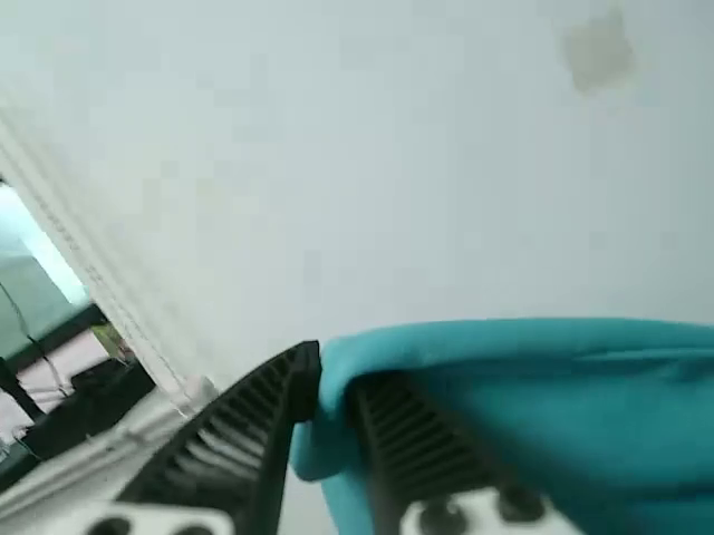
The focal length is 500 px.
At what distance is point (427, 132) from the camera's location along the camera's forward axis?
532 mm

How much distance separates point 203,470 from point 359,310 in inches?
19.93

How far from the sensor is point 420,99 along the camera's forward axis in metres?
0.525

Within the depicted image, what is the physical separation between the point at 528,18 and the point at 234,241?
1.269 ft

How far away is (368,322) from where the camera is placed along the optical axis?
0.595m

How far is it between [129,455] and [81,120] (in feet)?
1.385

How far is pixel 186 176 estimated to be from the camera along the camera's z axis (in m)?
0.575

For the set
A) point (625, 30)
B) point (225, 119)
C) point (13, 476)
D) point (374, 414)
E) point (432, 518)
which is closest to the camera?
point (432, 518)

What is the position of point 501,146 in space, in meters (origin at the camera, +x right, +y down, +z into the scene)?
(0.152, -0.128, 0.525)

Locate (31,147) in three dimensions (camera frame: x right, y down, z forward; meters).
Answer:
(-0.375, -0.141, 0.584)

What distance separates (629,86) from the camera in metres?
0.492

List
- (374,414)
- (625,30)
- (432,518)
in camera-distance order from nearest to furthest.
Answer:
1. (432,518)
2. (374,414)
3. (625,30)

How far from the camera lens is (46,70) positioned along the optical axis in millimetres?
559

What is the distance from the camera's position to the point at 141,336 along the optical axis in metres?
0.616

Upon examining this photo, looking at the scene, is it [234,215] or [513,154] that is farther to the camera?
[234,215]

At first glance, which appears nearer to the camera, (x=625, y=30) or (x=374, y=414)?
(x=374, y=414)

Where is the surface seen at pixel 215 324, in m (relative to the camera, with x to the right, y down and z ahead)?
(-0.171, 0.068, 0.617)

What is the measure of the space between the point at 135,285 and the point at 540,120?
498 mm

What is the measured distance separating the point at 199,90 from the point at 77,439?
480 millimetres

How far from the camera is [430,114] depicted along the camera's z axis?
20.76 inches

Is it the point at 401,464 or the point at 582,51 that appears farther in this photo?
the point at 582,51

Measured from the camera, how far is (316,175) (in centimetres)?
55.8
